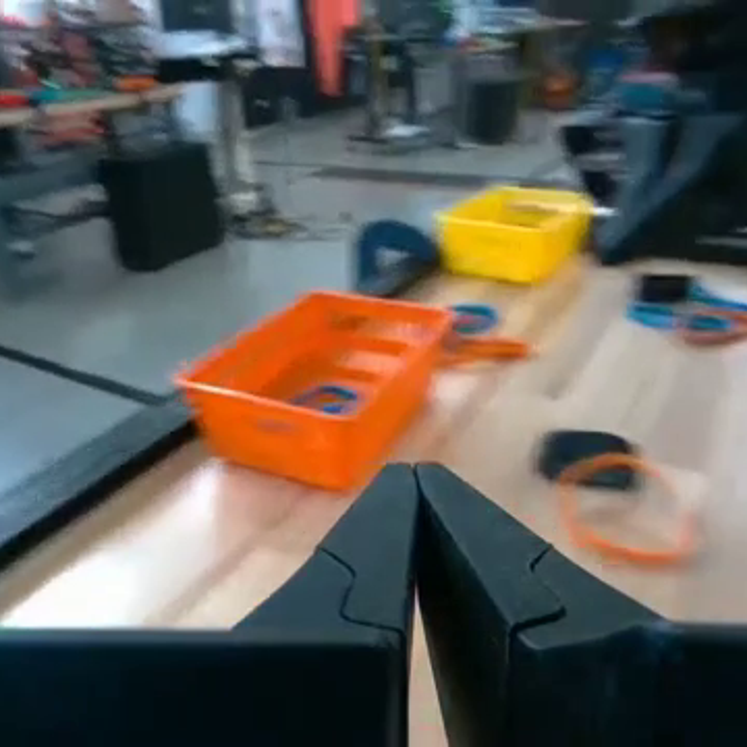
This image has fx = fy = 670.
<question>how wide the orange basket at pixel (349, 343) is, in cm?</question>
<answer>approximately 12.4 cm</answer>
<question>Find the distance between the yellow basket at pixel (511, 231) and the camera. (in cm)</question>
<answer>approximately 61.3 cm</answer>
